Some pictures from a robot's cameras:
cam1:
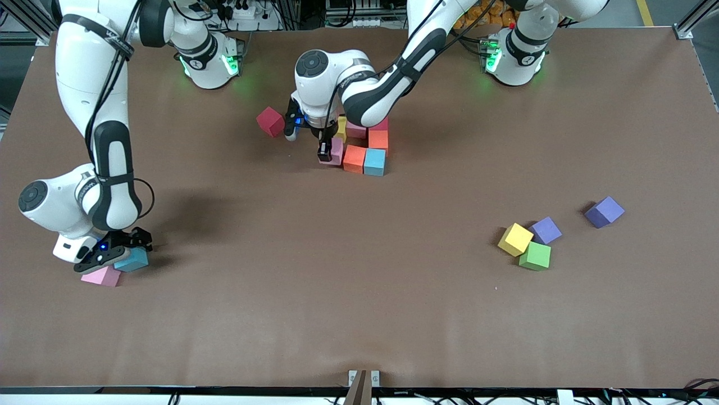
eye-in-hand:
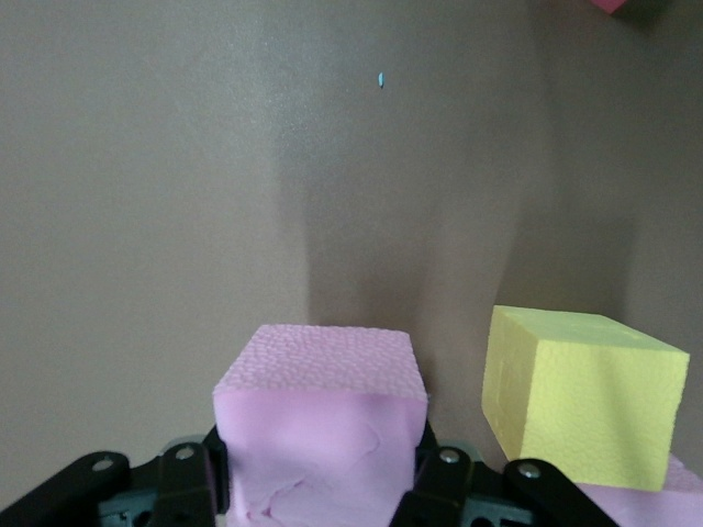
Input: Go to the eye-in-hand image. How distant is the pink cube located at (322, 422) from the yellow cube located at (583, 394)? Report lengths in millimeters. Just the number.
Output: 113
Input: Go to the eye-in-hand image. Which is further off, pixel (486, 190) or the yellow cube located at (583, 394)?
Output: pixel (486, 190)
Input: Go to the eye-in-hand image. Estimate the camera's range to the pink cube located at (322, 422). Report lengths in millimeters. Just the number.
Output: 115
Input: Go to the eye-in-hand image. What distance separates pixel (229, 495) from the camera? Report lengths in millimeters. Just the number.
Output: 127
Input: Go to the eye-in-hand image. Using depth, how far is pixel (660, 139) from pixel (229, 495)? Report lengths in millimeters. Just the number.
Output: 245
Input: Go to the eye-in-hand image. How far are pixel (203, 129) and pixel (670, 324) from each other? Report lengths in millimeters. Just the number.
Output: 265
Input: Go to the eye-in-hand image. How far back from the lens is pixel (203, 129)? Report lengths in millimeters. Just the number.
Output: 220
